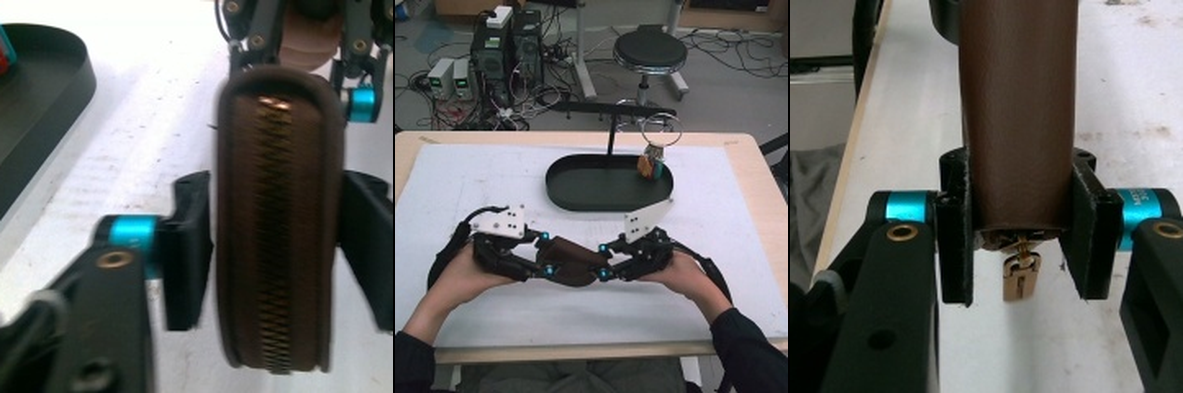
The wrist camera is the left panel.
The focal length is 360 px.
Would the pouch at pixel (279, 204) go between two walls 2 centimetres apart? True or false?
false
I'd like the real length of the pouch at pixel (279, 204), please.
roughly 8.2 centimetres
